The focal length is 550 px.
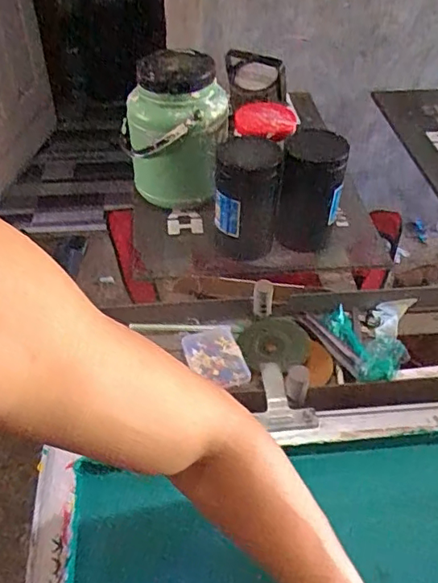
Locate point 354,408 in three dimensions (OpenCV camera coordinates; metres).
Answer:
(0.160, 0.138, 0.644)

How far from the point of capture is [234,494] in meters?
0.400

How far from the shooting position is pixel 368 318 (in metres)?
0.785

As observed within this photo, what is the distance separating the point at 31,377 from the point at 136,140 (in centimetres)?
67.6

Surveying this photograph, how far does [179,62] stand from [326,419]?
0.582 metres

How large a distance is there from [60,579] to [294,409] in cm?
29.9

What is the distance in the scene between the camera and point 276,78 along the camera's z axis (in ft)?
3.722

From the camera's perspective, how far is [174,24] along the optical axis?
5.731ft

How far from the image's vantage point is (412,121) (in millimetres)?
1311

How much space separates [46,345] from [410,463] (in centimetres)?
47.1

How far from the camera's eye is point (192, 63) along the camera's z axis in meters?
0.868

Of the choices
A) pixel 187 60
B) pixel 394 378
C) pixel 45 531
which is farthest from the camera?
pixel 187 60

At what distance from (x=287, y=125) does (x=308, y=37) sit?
1170mm

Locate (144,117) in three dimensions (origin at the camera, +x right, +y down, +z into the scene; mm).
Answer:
(-116, -272, 855)

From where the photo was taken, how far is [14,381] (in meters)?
0.263

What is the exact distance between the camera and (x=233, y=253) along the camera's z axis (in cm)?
91.5

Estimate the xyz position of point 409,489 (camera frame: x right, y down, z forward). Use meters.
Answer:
(0.203, 0.212, 0.582)

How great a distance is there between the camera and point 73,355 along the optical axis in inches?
11.41

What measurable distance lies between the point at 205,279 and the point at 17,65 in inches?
20.09

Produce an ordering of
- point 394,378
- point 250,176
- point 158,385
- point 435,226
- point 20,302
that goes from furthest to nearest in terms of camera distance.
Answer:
point 435,226 > point 250,176 > point 394,378 > point 158,385 > point 20,302

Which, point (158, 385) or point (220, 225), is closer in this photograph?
point (158, 385)

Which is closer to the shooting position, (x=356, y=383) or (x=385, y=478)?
(x=385, y=478)

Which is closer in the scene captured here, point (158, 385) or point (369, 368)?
point (158, 385)
